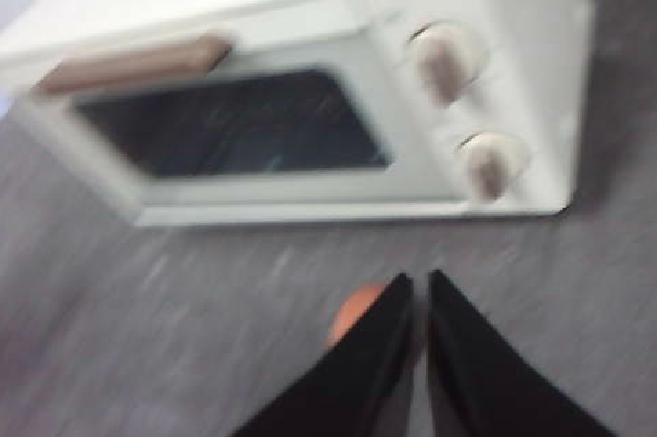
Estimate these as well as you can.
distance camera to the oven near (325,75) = 34cm.
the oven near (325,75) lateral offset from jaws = Left: 5cm.
